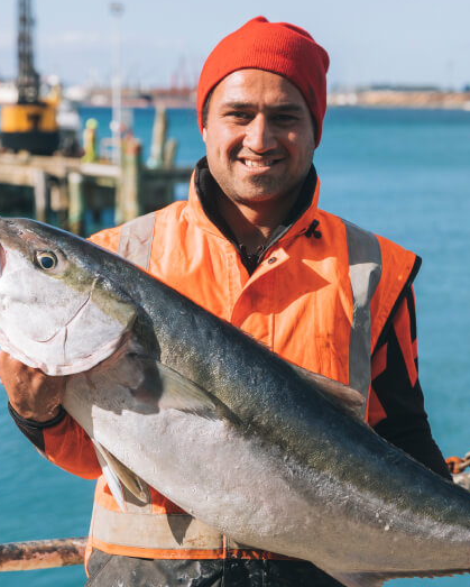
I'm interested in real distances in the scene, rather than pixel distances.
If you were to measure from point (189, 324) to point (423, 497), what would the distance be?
33.5 inches

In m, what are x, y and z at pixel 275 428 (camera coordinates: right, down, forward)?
(0.11, 0.38, 2.50)

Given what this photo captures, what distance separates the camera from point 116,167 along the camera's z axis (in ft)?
101

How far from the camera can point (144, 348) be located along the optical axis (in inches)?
97.8

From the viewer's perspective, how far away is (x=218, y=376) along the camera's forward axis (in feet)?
8.15

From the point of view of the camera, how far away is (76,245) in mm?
2560

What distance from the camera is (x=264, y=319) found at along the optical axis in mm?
2685

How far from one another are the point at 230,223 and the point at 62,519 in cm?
1068

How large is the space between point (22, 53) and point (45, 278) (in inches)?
1964

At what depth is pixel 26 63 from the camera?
48.2 metres

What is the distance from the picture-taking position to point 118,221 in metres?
32.3

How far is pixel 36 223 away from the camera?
8.62ft

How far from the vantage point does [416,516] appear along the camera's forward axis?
2583 mm

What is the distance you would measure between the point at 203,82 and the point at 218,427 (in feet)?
3.62

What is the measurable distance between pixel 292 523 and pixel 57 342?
82 cm

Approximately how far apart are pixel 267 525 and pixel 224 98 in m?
1.27

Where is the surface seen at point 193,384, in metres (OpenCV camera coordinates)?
(-0.11, 0.25, 2.46)

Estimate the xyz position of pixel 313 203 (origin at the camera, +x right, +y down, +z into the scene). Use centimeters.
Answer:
(24, -28, 278)
